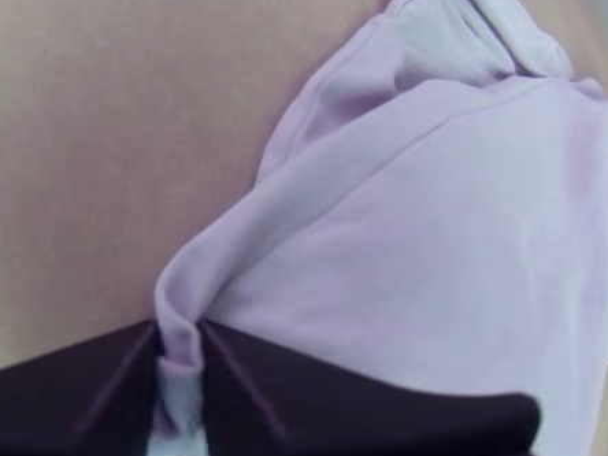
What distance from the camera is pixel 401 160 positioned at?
16.0 centimetres

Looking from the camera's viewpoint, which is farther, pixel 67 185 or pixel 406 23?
pixel 406 23

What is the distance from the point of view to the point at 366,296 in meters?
0.14

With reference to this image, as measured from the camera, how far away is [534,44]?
26.7 cm

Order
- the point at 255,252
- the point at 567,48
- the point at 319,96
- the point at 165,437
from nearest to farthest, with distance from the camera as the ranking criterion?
the point at 165,437
the point at 255,252
the point at 319,96
the point at 567,48

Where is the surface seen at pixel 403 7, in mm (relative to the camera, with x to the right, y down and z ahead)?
(49, -95, 192)

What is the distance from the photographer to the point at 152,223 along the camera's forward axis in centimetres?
11.5

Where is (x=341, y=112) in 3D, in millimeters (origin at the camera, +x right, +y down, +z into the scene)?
(14, -38, 156)

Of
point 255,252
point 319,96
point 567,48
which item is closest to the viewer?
point 255,252

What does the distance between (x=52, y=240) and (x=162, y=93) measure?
2.01 inches

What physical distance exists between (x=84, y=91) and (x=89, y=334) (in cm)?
6.3

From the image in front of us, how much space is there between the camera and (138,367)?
2.99 inches

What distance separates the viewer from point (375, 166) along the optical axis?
0.15 meters

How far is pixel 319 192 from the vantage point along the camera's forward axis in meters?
0.14

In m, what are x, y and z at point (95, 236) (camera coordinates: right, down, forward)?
(-0.050, 0.002, 0.106)

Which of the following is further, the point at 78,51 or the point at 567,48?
the point at 567,48

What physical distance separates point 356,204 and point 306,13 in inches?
2.96

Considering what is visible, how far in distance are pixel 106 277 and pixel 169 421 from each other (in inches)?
1.50

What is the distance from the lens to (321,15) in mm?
168

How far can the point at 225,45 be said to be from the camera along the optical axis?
13.9cm

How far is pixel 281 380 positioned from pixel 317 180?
0.08 meters

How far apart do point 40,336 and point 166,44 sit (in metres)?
0.09

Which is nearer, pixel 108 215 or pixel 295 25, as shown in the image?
pixel 108 215
